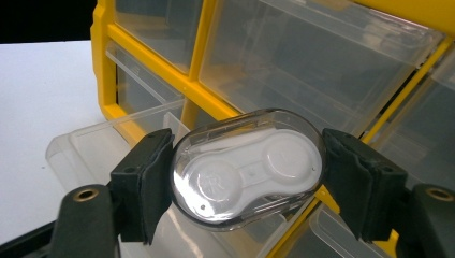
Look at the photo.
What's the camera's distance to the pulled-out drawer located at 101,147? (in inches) approximately 10.3 in
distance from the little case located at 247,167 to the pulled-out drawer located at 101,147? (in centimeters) approximately 23.8 cm
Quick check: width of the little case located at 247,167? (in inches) approximately 1.4 in
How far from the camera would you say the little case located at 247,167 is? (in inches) approximately 2.9 in
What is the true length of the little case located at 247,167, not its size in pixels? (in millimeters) approximately 52 mm
